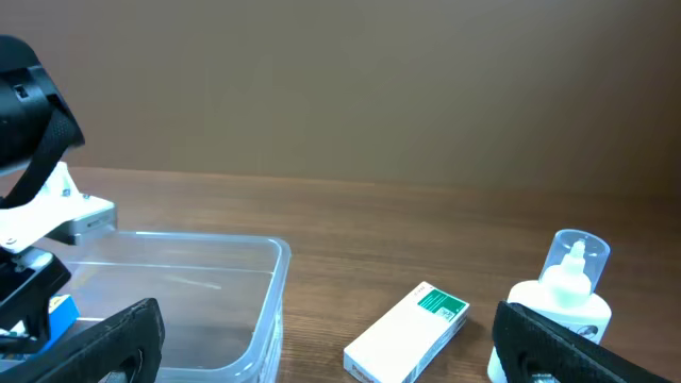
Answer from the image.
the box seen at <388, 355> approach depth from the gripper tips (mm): 122
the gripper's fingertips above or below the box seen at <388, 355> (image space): above
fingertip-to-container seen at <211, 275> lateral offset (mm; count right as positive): -112
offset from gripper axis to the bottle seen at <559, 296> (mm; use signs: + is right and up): 144, -84
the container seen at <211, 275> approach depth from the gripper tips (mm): 172
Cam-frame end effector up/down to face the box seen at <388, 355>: down
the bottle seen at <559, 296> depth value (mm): 223
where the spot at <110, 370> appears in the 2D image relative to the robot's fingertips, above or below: below
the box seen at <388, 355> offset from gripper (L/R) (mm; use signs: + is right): 40
